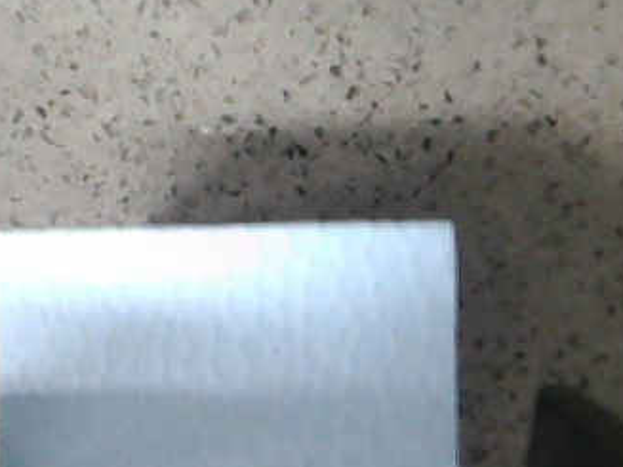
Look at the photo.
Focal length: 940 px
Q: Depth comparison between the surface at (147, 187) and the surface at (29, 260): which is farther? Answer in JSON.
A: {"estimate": "surface at (147, 187)"}
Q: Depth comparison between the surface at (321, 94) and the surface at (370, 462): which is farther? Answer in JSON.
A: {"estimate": "surface at (321, 94)"}
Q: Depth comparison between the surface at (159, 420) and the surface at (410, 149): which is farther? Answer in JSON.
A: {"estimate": "surface at (410, 149)"}
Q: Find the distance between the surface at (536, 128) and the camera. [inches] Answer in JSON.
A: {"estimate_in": 6.7}
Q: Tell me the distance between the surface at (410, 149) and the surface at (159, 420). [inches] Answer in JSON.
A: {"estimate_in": 3.1}
